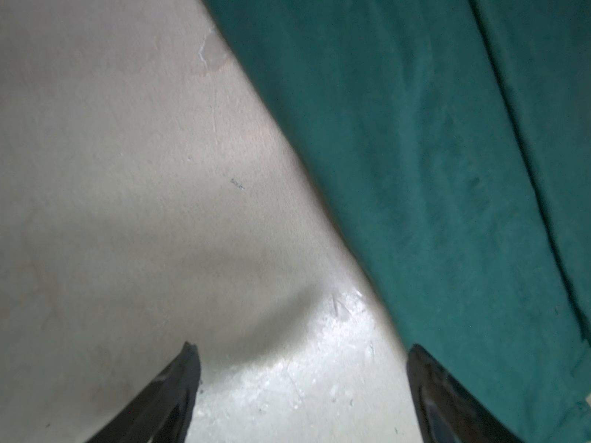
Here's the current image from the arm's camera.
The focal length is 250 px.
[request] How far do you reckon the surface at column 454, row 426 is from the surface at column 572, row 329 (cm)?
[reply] Approx. 20.0 cm
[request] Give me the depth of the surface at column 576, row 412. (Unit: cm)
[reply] Approx. 18.2 cm
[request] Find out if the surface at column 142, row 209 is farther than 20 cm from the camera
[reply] Nope
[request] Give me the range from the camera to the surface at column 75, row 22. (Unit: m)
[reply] Approx. 0.101 m
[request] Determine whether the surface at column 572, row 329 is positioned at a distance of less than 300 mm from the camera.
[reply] Yep
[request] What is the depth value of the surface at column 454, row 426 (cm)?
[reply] Approx. 6.9 cm
